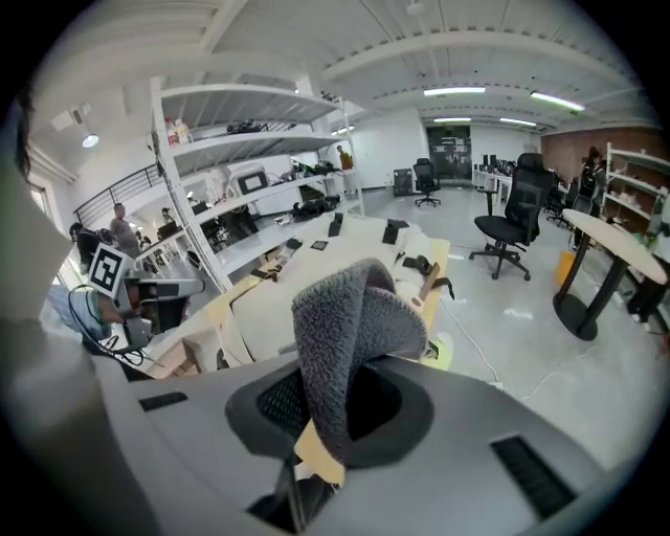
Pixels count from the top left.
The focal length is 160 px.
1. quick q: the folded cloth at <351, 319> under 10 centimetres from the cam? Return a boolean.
True
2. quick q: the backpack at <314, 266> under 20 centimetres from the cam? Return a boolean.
False
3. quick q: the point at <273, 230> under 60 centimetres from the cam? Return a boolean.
False
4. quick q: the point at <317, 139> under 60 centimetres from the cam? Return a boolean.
False
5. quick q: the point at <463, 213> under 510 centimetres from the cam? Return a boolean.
True
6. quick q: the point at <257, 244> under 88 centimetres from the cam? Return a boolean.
False
